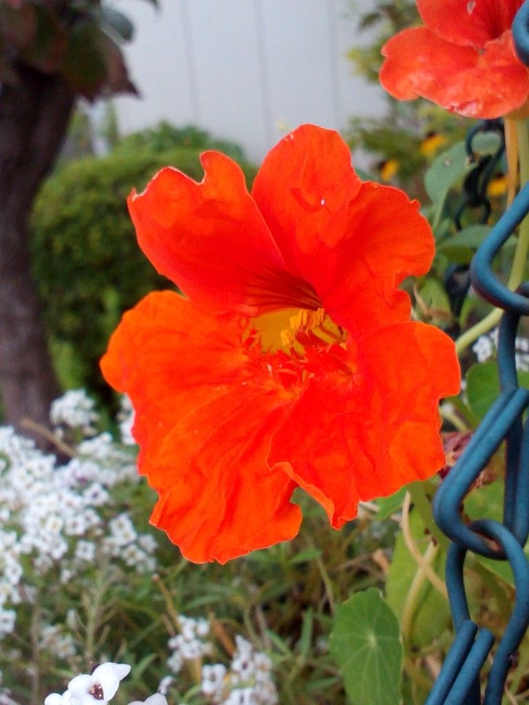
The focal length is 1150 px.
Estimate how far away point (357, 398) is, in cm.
14.8
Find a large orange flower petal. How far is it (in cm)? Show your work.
Position in the image: (202, 427)
Endpoints: (151, 294), (246, 552)
Size in the image = √((246 − 151)² + (552 − 294)²) = 275 px
Real size ≈ 3.8 cm
Depth = focal length × real size ÷ size in the image = 1150 × 3.8 ÷ 275 = 15.9 cm
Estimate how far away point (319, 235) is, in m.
0.149
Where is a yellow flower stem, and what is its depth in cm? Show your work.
Position in the image: (417, 551)
Endpoints: (406, 492), (445, 597)
Size in the image = √((445 − 406)² + (597 − 492)²) = 112 px
Real size ≈ 1.7 cm
Depth = focal length × real size ÷ size in the image = 1150 × 1.7 ÷ 112 = 17.5 cm
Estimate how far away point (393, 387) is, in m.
0.143
